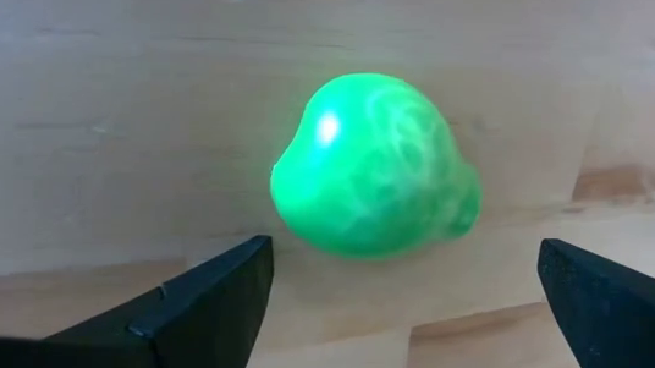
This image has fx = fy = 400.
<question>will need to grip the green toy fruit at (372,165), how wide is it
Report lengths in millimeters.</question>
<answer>44 mm</answer>
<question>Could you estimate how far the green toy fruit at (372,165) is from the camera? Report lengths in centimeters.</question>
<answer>8.0 cm</answer>
